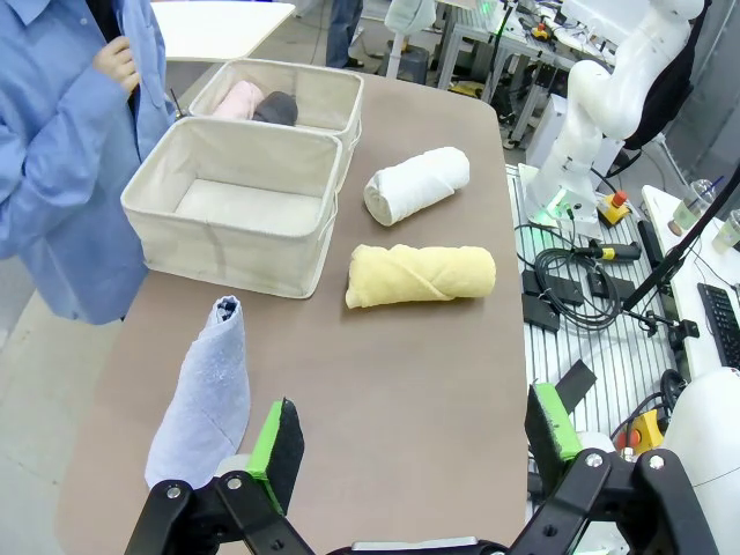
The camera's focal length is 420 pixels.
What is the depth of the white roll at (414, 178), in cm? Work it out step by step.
True size ≈ 8.5 cm
Opposite edges: (406, 161), (428, 205)
Size in the image = sqrt((428 - 406)^2 + (205 - 161)^2) = 49 px
Depth = focal length * true size / size in the image = 420 * 8.5 / 49 = 72.9 cm
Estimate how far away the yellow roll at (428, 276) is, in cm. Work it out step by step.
True size ≈ 21.6 cm
Opposite edges: (349, 276), (495, 276)
Size in the image = 495 - 349 = 146 px
Depth = focal length * true size / size in the image = 420 * 21.6 / 146 = 62.1 cm
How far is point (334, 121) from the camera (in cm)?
83.8
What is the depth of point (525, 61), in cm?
232.2
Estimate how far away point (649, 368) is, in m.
0.808
